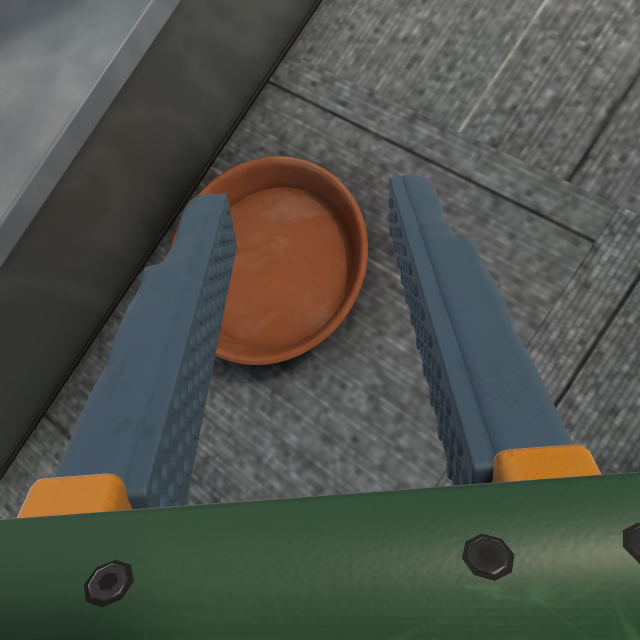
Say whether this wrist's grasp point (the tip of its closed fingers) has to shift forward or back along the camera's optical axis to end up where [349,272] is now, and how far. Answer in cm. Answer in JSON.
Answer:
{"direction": "forward", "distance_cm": 24.4}

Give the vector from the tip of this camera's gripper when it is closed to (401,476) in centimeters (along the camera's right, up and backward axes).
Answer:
(5.5, -13.0, -21.3)

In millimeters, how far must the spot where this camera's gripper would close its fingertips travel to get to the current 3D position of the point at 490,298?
71

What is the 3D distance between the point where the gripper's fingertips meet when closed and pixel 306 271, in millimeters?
253

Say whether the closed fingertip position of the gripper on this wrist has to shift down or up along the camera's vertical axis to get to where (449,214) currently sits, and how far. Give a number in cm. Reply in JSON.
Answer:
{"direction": "up", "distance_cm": 4.2}

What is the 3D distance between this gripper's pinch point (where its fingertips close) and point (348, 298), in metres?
0.220

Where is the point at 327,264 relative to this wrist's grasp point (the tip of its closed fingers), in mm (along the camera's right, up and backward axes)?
(8, 9, -250)

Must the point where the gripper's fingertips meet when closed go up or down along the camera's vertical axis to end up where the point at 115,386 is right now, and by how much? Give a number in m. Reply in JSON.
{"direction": "down", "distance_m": 0.041}

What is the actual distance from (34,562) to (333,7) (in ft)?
1.615

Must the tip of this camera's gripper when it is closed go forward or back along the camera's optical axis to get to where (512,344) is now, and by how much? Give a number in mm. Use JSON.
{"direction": "back", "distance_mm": 68}

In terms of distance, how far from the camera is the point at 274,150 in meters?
0.457

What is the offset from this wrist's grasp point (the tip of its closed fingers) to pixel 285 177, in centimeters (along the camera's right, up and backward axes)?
(-2.2, 7.3, -26.4)

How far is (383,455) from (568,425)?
115 mm

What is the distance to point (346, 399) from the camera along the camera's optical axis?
399 mm

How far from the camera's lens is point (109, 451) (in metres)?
0.086

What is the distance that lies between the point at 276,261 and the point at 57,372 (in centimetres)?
19.2

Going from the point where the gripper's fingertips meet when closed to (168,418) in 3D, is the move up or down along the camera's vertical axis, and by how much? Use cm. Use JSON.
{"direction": "down", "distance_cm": 4.5}

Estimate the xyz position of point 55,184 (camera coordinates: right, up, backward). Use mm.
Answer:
(-162, 83, -362)

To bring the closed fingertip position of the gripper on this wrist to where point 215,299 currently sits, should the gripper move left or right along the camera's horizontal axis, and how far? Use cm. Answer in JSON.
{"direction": "left", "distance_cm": 2.1}

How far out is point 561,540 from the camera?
0.188 feet
